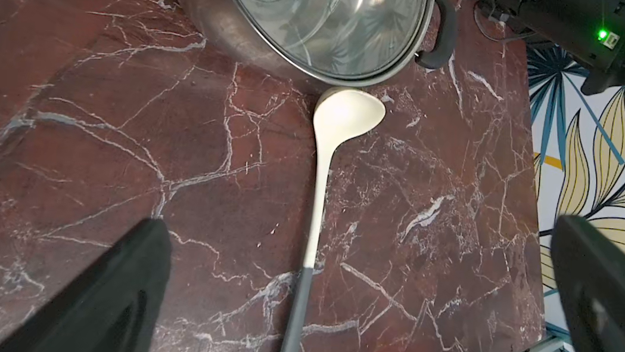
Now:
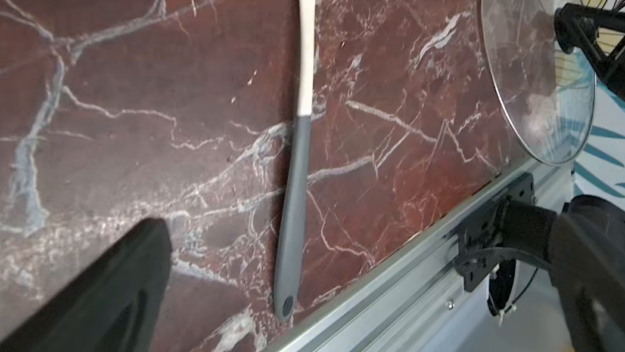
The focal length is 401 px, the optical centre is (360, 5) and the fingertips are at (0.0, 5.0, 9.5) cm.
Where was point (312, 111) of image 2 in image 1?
[314, 266]
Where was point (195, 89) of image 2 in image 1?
[236, 231]
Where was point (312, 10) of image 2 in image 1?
[325, 179]
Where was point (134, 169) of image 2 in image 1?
[185, 288]
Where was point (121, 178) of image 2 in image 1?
[176, 294]
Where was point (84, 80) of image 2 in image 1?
[172, 212]
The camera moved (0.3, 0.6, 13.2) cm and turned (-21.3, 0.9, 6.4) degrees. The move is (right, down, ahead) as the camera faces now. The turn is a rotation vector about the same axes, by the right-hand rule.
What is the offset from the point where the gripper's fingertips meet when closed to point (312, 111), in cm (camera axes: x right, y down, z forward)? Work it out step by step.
Match in image 1: (314, 266)
Lens distortion: small, but non-square pixels can throw off triangulation
Estimated depth: about 30.7 cm
Right of the camera: about -3.6 cm
Down from the camera: about 7.6 cm
From the fingertips = (right, down, depth) - fingertips = (-3.6, 7.6, 30.7) - (0.0, 5.0, 9.5) = (-3.6, 2.6, 21.2) cm
Would the fingertips close on that exact spot? no
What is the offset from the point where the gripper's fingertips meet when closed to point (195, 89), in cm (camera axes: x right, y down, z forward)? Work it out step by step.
Match in image 1: (236, 231)
Lens distortion: small, but non-square pixels can throw off triangulation
Estimated depth: about 24.2 cm
Right of the camera: about -9.9 cm
Down from the camera: about 4.8 cm
From the fingertips = (right, down, depth) - fingertips = (-9.9, 4.8, 24.2) - (0.0, 5.0, 9.5) = (-9.9, -0.2, 14.7) cm
Would the fingertips close on that exact spot? no
